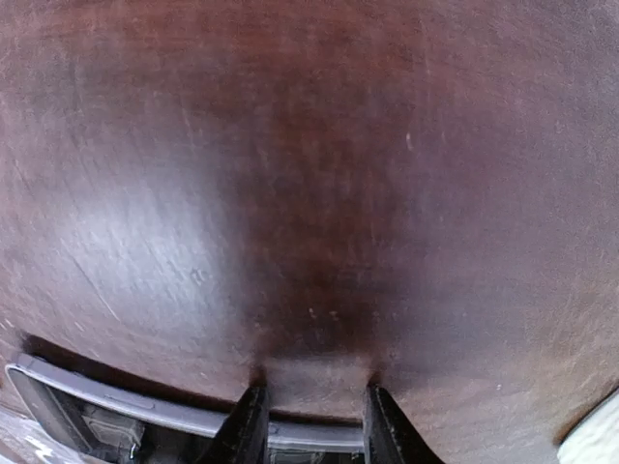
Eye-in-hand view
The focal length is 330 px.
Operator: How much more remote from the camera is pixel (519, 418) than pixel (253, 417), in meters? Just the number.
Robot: 0.042
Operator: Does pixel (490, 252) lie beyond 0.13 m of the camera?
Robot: No.
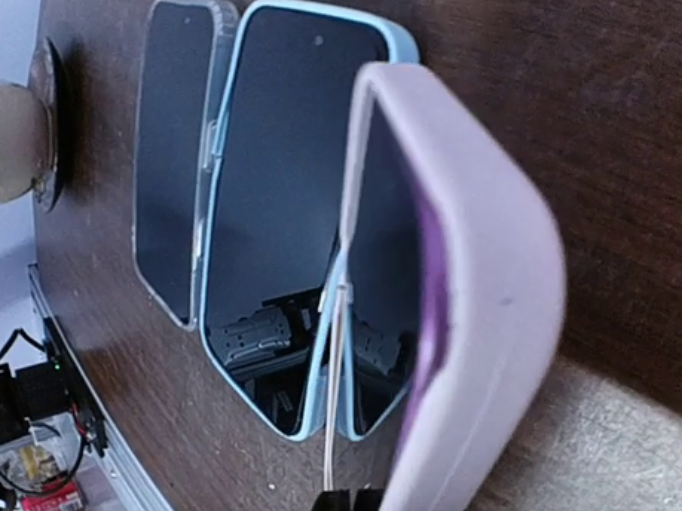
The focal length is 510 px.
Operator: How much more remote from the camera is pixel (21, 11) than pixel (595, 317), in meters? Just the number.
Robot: 0.381
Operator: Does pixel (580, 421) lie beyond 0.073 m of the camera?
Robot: Yes.
